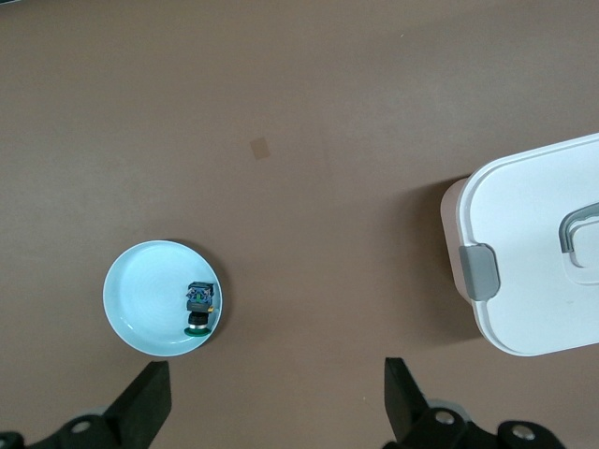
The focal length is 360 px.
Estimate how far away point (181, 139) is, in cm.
54.8
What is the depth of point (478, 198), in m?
0.399
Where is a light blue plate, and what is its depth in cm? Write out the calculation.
Pixel: (146, 282)
Endpoints: (104, 298), (221, 298)
Apparent size = 221 - 104 = 117 px
True size ≈ 18.3 cm
Depth = focal length · true size / apparent size = 360 · 18.3 / 117 = 56.3 cm
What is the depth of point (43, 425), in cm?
60.3
